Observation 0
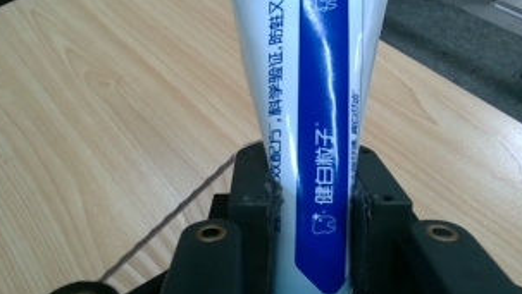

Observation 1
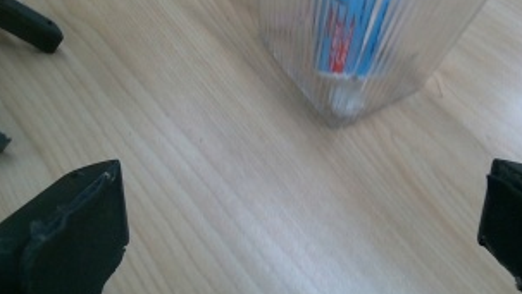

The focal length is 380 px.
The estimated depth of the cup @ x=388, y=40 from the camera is 18 cm.
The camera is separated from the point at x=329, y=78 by 22 cm.
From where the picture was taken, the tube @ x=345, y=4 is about 18 cm away.
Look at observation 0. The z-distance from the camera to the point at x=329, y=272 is 8 cm.
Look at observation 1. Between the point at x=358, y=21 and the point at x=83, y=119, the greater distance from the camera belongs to the point at x=83, y=119.
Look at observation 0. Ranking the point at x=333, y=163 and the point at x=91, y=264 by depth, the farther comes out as the point at x=91, y=264.
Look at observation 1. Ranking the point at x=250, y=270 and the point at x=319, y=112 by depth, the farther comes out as the point at x=319, y=112.
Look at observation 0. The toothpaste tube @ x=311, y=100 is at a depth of 8 cm.
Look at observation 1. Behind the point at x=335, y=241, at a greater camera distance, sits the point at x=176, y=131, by 3 cm.
